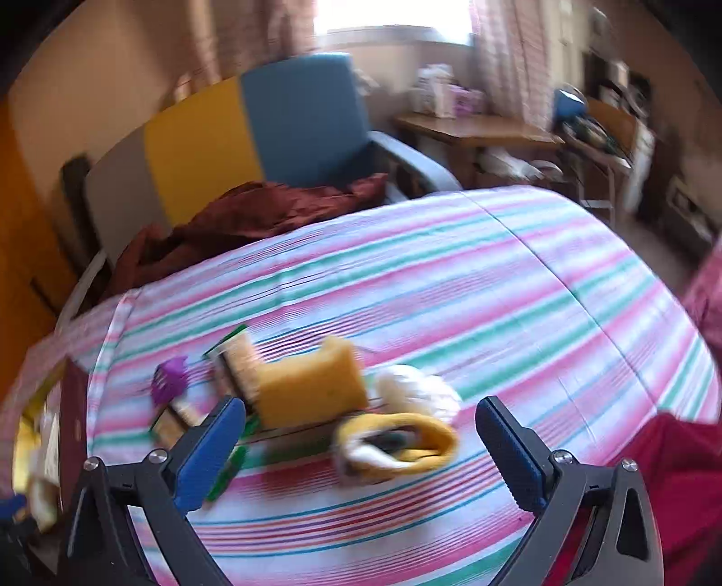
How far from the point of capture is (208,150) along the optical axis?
27.09 inches

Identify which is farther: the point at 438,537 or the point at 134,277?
the point at 134,277

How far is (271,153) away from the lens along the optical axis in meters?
0.749

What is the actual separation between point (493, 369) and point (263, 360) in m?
0.215

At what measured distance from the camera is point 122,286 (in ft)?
1.573

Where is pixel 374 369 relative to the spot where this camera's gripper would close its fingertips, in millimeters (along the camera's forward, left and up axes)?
(120, -12, -12)

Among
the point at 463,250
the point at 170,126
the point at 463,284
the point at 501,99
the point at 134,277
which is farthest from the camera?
the point at 501,99

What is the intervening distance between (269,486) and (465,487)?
0.153m

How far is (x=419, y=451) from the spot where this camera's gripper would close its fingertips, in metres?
0.055

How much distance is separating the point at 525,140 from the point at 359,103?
22.27 inches

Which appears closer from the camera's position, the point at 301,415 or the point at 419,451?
the point at 419,451

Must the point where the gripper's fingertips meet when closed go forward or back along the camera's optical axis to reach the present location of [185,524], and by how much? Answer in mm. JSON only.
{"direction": "back", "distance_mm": 89}

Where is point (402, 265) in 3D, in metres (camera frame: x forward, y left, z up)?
(0.335, -0.053, 0.062)

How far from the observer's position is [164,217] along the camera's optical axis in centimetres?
76.4

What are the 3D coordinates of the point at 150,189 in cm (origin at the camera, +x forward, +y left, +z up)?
(69.4, 73.2, 44.4)

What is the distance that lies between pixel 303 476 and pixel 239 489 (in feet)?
0.197

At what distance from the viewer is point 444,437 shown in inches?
5.83

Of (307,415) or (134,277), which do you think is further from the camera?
(134,277)

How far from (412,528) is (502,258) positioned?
12.50 inches

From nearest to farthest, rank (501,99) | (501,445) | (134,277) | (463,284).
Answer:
1. (501,445)
2. (463,284)
3. (134,277)
4. (501,99)

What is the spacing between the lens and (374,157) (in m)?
0.833

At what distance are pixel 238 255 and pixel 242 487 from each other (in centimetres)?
34.1

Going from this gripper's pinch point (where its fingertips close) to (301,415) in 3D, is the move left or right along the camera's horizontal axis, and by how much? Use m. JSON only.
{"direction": "left", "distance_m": 0.042}

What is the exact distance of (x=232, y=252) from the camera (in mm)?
418

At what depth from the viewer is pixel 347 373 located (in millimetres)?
190

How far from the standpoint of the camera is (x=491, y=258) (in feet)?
1.059

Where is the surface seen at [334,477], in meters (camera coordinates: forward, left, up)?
(0.187, 0.019, -0.124)
